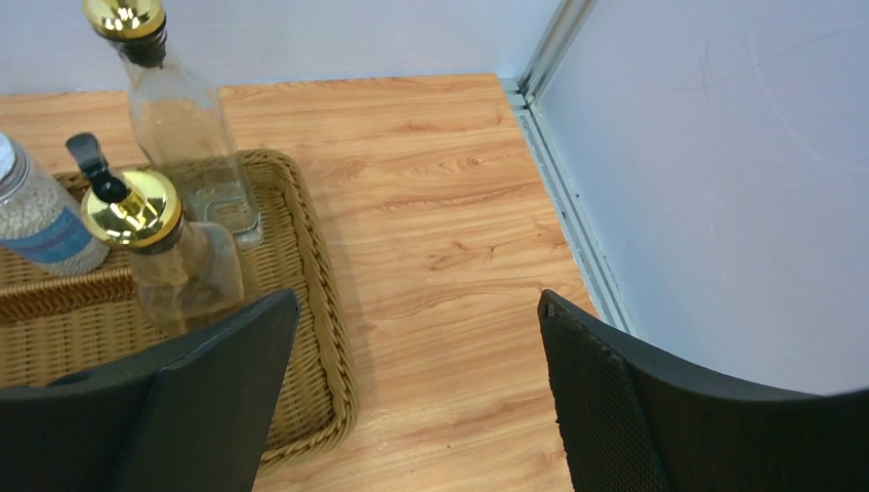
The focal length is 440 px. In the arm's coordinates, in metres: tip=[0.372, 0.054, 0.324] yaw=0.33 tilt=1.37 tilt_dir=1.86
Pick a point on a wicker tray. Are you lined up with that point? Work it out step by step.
Wicker tray: pixel (65, 315)
Spot straight below the gripper: (364, 418)
Gap right in the image ≈ -0.272 m
Gap up in the image ≈ 0.075 m
Image right, in the arm's axes = (cos(yaw), sin(yaw)) = (cos(0.33), sin(0.33)) = (0.946, 0.324)
Image up, in the arm's axes = (-sin(yaw), cos(yaw)) = (-0.324, 0.946)
Move = gap right · image right + gap up · image up = -0.272 · (0.946, 0.324) + 0.075 · (-0.324, 0.946) = (-0.282, -0.017) m
Target = tip + move = (0.372, 0.054) + (-0.282, -0.017) = (0.090, 0.037) m
Distance to move = √((-0.282)² + (-0.017)²) = 0.283 m
Lined up (within 0.02 m)? 0.283 ≥ 0.02, so no
